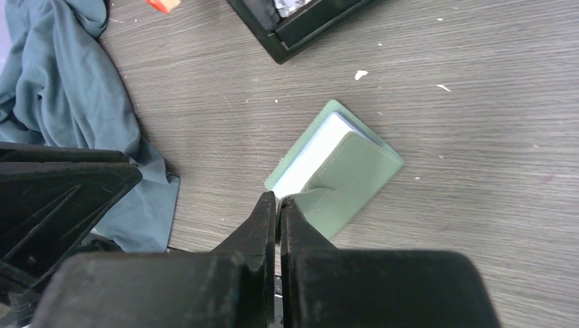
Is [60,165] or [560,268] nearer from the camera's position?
[60,165]

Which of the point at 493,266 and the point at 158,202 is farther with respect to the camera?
the point at 158,202

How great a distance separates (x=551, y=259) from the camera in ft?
0.635

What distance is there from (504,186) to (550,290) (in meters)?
0.073

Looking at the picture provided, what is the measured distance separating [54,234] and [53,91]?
1.126ft

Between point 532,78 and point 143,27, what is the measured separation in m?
0.407

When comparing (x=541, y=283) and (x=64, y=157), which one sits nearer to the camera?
(x=64, y=157)

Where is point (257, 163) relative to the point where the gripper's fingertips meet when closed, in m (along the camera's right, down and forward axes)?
(-0.026, -0.022, 0.151)

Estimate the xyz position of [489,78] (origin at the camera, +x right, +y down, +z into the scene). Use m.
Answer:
(0.142, -0.063, 0.204)

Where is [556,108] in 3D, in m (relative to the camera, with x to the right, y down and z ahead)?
(0.174, -0.038, 0.189)

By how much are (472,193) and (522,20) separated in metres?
0.120

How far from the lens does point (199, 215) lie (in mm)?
342

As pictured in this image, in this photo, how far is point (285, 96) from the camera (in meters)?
0.281

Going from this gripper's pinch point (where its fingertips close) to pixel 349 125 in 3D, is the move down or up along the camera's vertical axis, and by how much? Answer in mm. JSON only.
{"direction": "up", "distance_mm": 51}

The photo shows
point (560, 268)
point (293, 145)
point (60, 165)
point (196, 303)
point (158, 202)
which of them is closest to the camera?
point (196, 303)

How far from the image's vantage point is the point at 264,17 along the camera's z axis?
0.234 m

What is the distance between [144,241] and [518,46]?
1.393 feet

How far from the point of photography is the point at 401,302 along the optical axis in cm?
3.1

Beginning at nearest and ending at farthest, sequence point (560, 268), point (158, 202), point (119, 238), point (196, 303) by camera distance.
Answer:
1. point (196, 303)
2. point (560, 268)
3. point (158, 202)
4. point (119, 238)

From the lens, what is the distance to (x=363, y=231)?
253 millimetres

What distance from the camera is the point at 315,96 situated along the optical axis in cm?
26.6

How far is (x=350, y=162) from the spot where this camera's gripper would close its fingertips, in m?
0.091

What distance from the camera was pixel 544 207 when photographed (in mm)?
194

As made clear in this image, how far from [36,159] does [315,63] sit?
21.4 centimetres

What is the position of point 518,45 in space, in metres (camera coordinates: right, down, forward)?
(0.156, -0.082, 0.196)

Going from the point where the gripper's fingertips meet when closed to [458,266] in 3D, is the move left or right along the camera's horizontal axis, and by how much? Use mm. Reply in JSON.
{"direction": "right", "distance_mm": 23}

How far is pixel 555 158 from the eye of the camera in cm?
19.0
